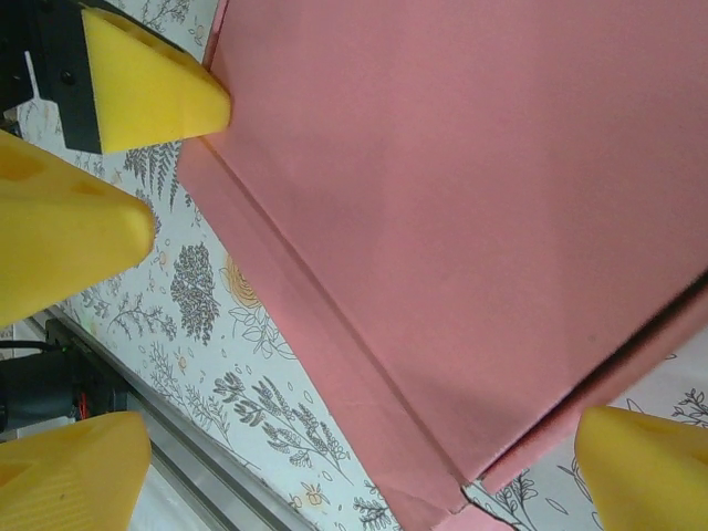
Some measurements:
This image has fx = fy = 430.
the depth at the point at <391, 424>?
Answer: approx. 12.8 centimetres
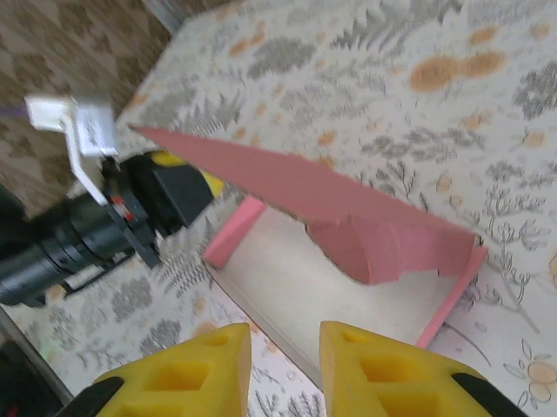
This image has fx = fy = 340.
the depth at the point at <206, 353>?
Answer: approx. 7.3 centimetres
